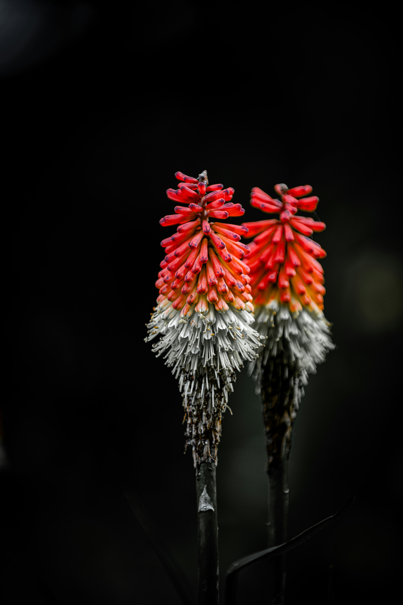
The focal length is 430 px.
**Question:** Tell me the width of the red and white flower spike near (x=203, y=306) in the real world. No need to be exact. Use a full sentence.
**Answer:** From the image, the width of the red and white flower spike near (x=203, y=306) is estimated at 51mm.

**Question:** Need depth of the red and white flower spike near (x=203, y=306) from the camera. No need to be exact. Use a full sentence.
**Answer:** The camera is separated from the red and white flower spike near (x=203, y=306) by 220mm.

**Question:** How long is the red and white flower spike near (x=203, y=306)? No need to be exact. Use a full sentence.
**Answer:** Taking its longest dimension, the red and white flower spike near (x=203, y=306) measures about 155mm.

